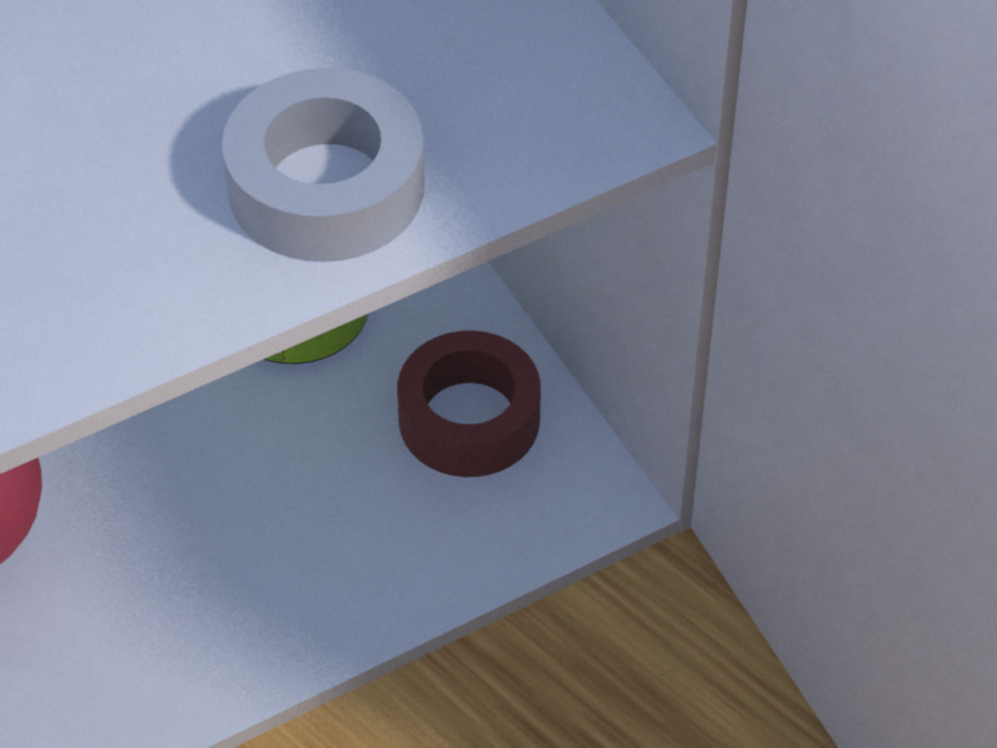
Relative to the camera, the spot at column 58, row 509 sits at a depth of 35 inches.
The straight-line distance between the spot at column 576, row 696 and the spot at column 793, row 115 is 10 inches.
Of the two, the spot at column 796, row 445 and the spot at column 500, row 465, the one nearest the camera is the spot at column 796, row 445.
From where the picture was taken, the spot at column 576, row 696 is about 34 inches away.
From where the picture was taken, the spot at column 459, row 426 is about 35 inches away.
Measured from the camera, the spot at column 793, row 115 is 27 inches away.
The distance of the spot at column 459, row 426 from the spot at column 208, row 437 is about 4 inches.
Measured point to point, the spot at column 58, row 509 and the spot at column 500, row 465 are 6 inches apart.
